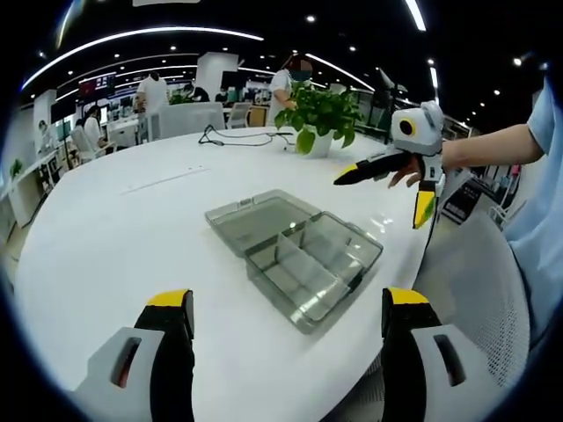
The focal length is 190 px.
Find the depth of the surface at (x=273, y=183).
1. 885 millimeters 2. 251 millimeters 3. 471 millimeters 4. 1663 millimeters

3

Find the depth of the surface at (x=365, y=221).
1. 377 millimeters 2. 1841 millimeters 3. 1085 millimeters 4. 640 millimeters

1

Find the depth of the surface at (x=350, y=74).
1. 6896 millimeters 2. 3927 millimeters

2

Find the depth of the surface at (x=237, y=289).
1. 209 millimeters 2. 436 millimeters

1

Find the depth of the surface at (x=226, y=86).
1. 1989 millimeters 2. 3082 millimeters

2

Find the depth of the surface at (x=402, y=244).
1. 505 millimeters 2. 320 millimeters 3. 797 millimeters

2

